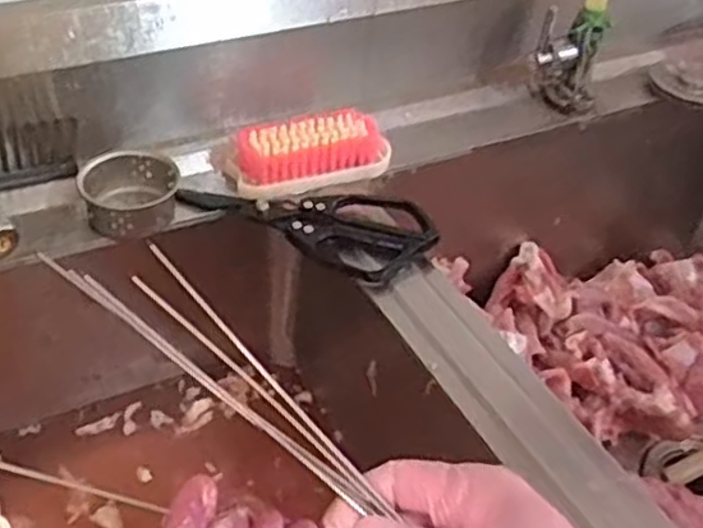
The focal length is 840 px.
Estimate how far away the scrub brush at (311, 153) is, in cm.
70.6
